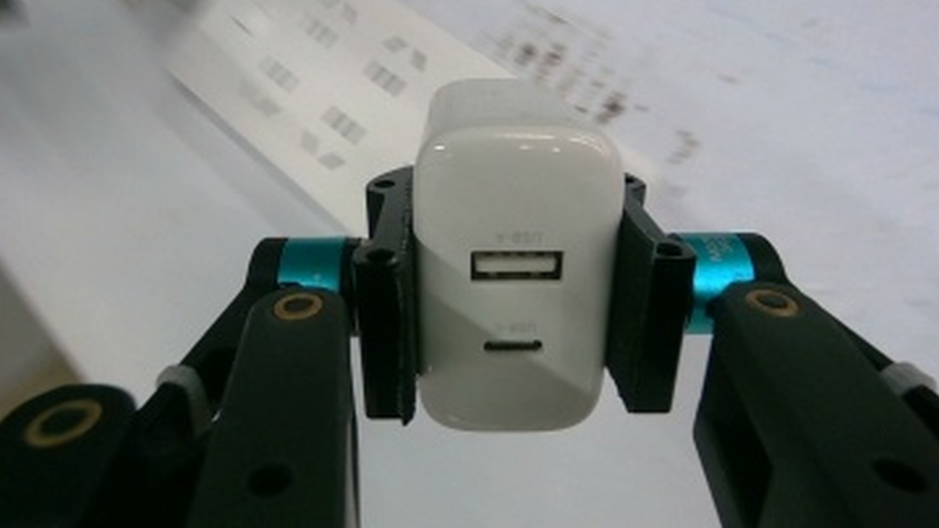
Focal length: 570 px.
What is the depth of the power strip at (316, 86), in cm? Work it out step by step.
Real span ~ 8.3 cm
Endpoints: (261, 151), (391, 1)
Apparent span = sqrt((391 - 261)**2 + (151 - 1)**2) = 198 px
Depth = focal length * real span / apparent span = 570 * 8.3 / 198 = 23.9 cm
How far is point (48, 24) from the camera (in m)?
0.330
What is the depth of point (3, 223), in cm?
29.4
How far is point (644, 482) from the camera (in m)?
0.191
